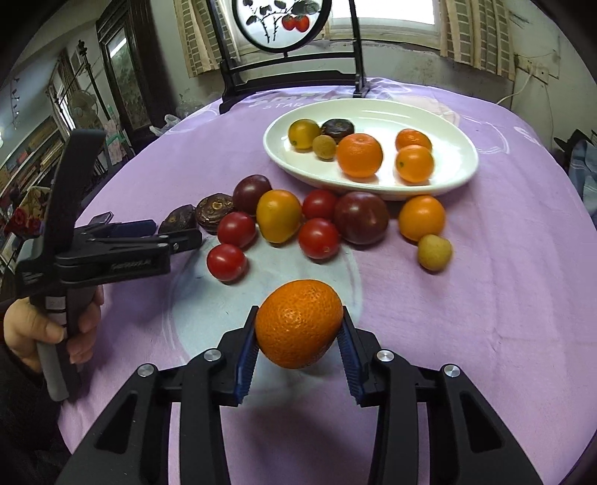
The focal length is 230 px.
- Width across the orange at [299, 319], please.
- ~35 mm
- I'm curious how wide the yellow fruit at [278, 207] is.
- ~35 mm
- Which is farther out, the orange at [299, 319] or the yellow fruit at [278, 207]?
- The yellow fruit
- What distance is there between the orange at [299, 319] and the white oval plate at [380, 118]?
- ~329 mm
